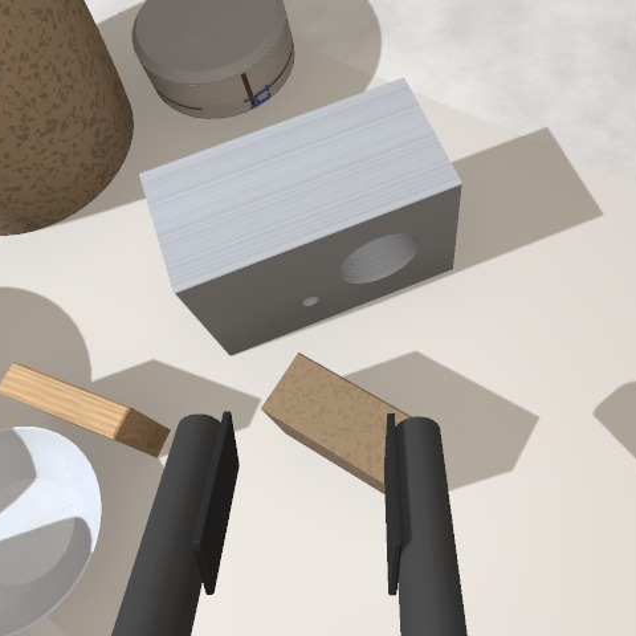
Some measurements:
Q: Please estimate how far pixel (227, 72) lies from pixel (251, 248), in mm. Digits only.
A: 136
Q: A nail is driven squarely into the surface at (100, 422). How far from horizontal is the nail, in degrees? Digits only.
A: 89
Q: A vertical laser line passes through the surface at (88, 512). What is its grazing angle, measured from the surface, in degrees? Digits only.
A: 50
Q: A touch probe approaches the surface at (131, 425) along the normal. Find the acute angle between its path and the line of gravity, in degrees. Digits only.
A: 90
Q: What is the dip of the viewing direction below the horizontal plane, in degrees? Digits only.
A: 66
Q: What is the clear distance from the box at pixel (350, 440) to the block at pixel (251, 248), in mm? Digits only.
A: 29
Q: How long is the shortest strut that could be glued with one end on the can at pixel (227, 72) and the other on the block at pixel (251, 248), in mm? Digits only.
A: 76
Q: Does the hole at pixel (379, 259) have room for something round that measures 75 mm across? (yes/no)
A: No
